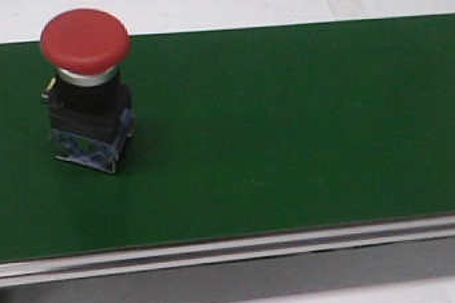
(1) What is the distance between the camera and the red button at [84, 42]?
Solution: Roughly 29.1cm.
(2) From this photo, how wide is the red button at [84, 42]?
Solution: 3.9cm
